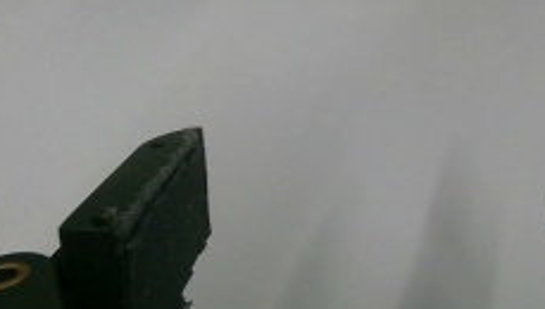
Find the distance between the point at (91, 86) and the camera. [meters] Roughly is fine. Its depth is about 0.18 meters.
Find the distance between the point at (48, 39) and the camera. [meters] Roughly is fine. Its depth is about 0.19 meters.
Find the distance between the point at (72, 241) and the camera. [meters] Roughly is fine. Its depth is about 0.07 meters.
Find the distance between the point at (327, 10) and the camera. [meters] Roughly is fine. Its depth is about 0.19 meters.
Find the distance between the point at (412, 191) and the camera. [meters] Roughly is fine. Its depth is about 0.15 meters.
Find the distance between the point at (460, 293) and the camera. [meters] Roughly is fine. Its depth is about 0.13 meters.
